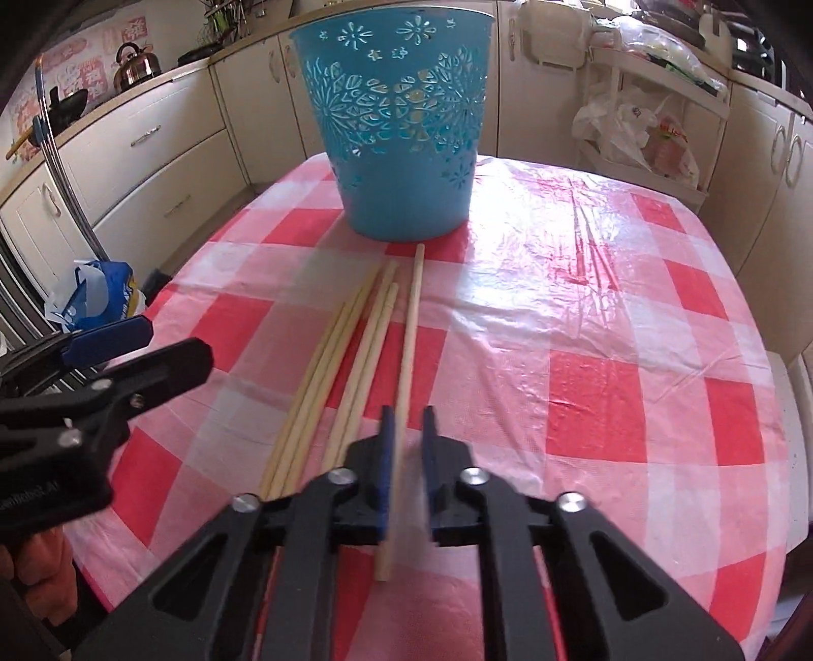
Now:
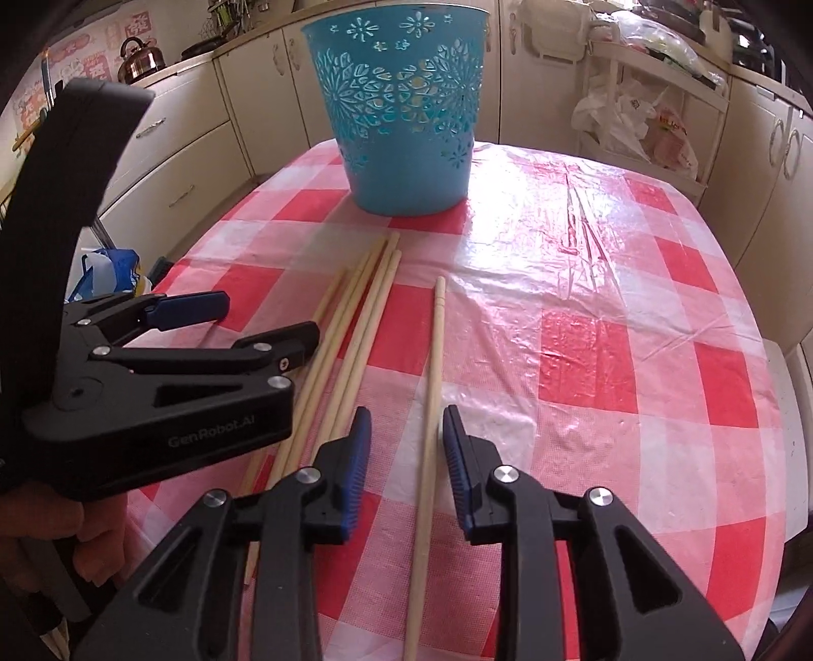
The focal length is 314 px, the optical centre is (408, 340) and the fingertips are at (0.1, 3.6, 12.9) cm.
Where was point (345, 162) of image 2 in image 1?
[338, 183]
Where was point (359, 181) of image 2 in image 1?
[353, 203]
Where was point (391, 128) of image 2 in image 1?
[387, 147]
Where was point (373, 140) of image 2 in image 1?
[367, 159]
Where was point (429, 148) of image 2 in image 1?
[429, 168]
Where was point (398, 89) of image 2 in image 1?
[395, 103]
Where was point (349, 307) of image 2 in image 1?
[343, 348]
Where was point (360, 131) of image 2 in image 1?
[353, 150]
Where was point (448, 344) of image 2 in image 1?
[449, 393]
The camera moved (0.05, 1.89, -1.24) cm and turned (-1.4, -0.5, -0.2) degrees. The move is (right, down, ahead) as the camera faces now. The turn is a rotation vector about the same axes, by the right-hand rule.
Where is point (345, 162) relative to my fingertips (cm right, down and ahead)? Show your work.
Same point in image 1: (338, 183)
Lens distortion: too large to triangulate
Depth by eye ≈ 20.8 cm
Right of the camera ≈ -4.8 cm
Down from the camera ≈ -13.6 cm
Offset = (right, down, depth) - fingertips = (-4.8, -13.6, 20.8) - (0.1, 3.6, 12.9) = (-4.9, -17.2, 7.9) cm
Between the fingers? no
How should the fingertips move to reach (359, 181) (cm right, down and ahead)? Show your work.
Same point in image 1: (353, 203)
Lens distortion: too large to triangulate
Depth by eye ≈ 20.8 cm
Right of the camera ≈ -3.6 cm
Down from the camera ≈ -11.7 cm
Offset = (right, down, depth) - fingertips = (-3.6, -11.7, 20.8) - (0.1, 3.6, 12.9) = (-3.7, -15.3, 7.9) cm
Between the fingers? no
